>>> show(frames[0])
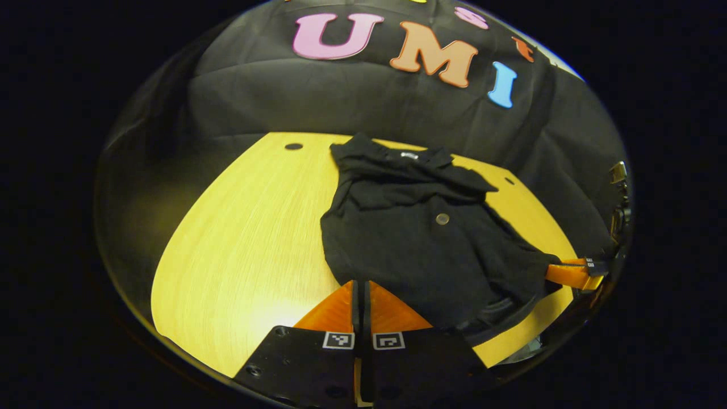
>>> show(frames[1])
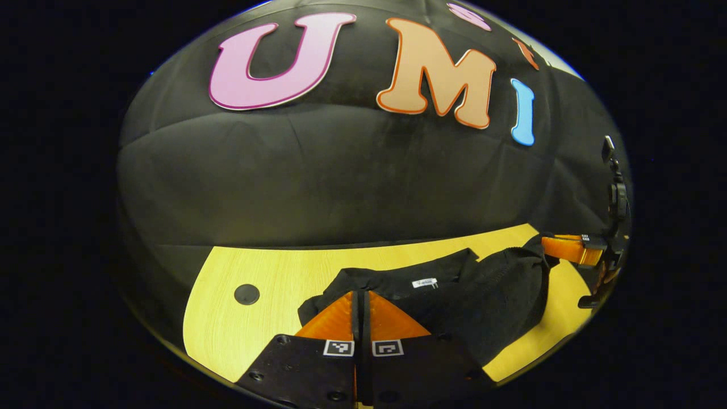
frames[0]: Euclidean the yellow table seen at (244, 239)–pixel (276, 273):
7.5 cm
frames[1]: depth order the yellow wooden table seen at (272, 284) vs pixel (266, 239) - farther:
Pixel (266, 239)
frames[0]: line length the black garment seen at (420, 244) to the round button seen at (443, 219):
6.7 cm
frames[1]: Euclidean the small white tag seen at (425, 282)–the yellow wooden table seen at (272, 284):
27.8 cm
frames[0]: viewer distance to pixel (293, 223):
23.7 cm
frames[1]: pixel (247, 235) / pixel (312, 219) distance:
16.3 cm
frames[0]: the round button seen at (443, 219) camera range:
25.5 cm
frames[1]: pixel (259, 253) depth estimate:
33.8 cm
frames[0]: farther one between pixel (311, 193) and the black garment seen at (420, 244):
Pixel (311, 193)
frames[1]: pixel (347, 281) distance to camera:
27.1 cm
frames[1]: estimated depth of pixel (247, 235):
34.0 cm
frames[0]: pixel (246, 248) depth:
18.9 cm
